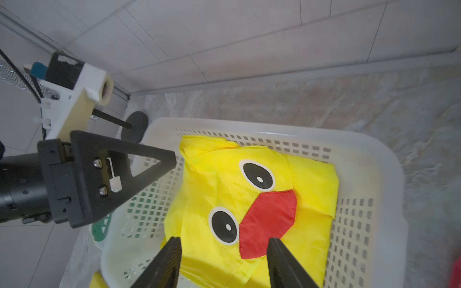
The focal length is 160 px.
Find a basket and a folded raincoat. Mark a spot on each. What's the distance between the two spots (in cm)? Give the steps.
Basket: pixel (389, 174), depth ~ 13.2 cm
Folded raincoat: pixel (249, 174), depth ~ 24.9 cm
Difference across the image ~ 9.9 cm
Depth difference = 24.9 - 13.2 = 11.7 cm
Distance = sqrt(difference across the image**2 + depth difference**2) = sqrt(9.9**2 + 11.7**2) = 15.3 cm
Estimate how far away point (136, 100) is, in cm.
60.1
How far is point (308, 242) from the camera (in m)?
0.21
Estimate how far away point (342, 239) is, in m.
0.18
